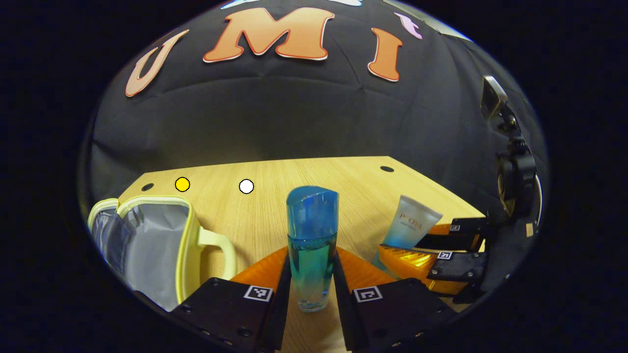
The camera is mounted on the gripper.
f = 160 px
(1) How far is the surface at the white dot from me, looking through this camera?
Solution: The estimated depth of the surface at the white dot from the camera is 37.1 cm.
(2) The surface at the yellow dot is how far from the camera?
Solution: The distance from the camera to the surface at the yellow dot is 34.6 cm.
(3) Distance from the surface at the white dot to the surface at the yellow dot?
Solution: The segment joining the surface at the yellow dot and the surface at the white dot has a length of 22.2 cm.
